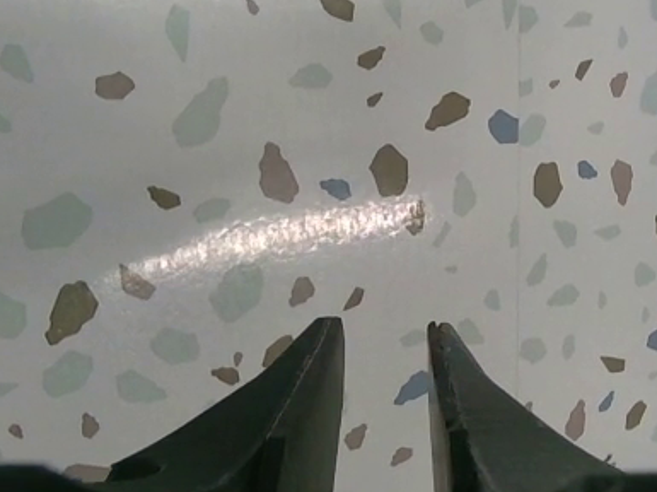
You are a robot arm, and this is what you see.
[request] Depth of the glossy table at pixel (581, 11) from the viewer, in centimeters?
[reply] 24.3 centimetres
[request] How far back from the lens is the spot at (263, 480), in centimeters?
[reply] 7.6 centimetres
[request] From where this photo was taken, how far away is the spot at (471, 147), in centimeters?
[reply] 24.3 centimetres
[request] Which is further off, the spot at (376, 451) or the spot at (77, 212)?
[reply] The spot at (376, 451)
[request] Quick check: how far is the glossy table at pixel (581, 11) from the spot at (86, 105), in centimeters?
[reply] 17.8 centimetres
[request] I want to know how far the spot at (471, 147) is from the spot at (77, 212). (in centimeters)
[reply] 13.4 centimetres
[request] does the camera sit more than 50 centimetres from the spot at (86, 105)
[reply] No
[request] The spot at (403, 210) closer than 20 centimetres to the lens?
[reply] No
